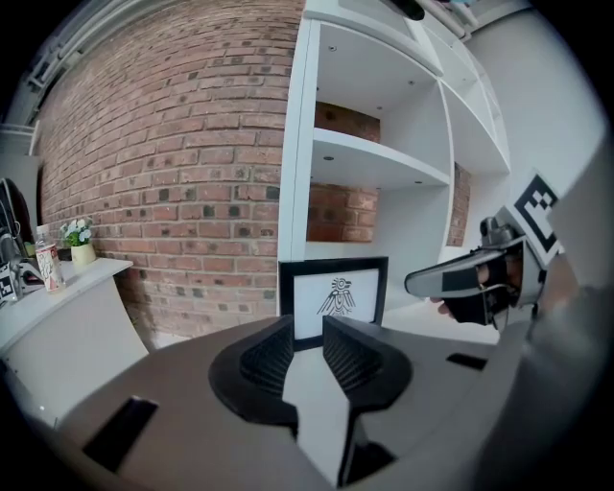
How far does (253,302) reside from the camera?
0.507 meters

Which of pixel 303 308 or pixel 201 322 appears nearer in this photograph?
pixel 303 308

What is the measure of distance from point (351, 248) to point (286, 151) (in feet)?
1.162

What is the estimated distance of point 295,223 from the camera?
0.154 metres

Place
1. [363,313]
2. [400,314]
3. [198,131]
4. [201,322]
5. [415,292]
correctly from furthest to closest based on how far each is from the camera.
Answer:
[201,322] > [198,131] > [400,314] > [363,313] > [415,292]

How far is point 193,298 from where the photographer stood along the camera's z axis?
460mm

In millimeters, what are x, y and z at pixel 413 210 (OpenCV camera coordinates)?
(239, -79, 272)

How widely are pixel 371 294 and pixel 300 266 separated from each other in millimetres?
114

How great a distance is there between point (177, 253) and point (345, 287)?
0.550 m

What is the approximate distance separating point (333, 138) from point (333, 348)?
0.642ft

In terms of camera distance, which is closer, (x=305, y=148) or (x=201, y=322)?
(x=305, y=148)

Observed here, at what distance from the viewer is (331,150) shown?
0.156 metres

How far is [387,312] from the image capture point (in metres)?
0.219

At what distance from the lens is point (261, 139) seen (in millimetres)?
376

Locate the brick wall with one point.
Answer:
[164,174]

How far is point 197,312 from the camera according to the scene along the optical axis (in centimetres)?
47.6

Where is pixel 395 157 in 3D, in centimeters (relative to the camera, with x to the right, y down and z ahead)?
(11.8, -11.5, 15.3)

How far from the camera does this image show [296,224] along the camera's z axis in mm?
154
